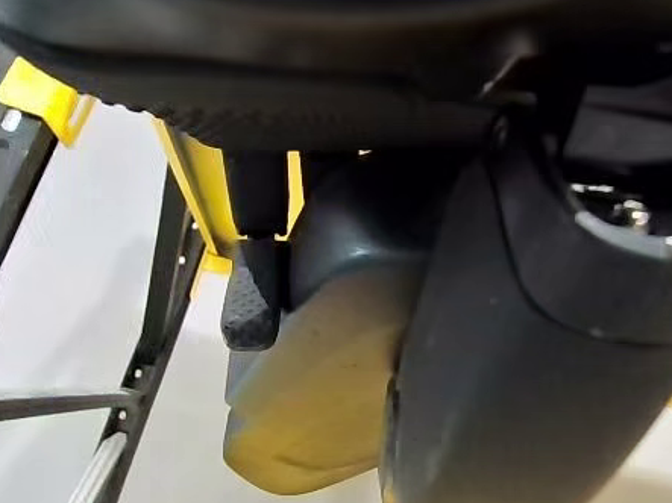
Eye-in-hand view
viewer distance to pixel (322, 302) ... 9.6 cm
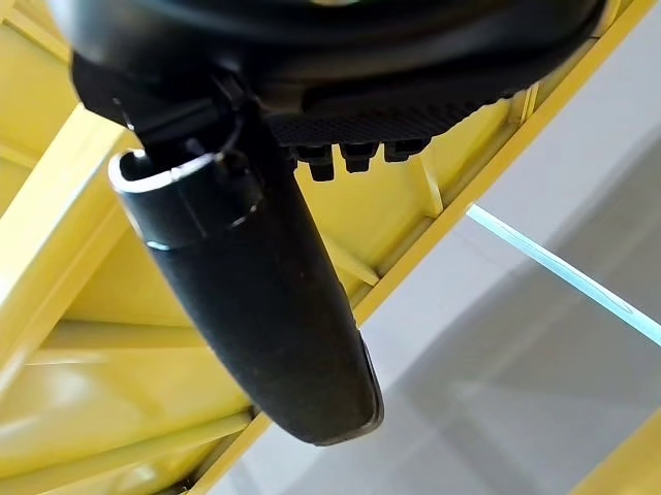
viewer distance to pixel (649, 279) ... 56.6 cm
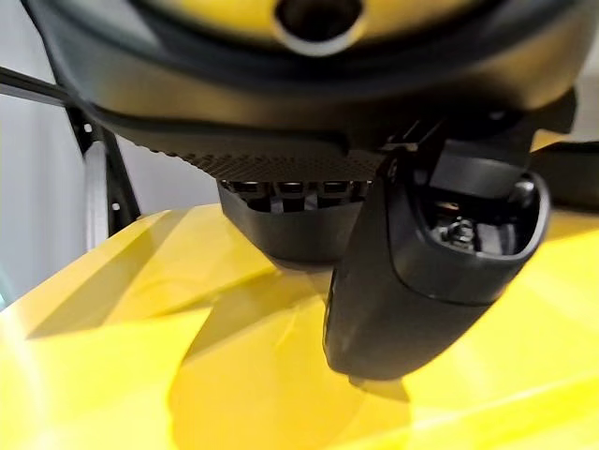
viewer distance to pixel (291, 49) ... 4.5 cm
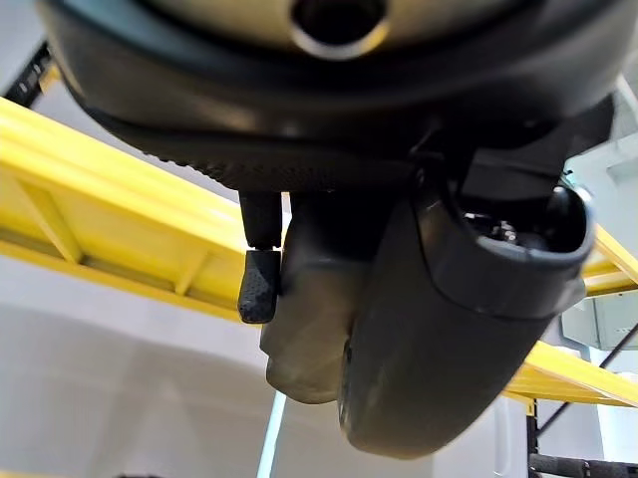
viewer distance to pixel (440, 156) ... 6.2 cm
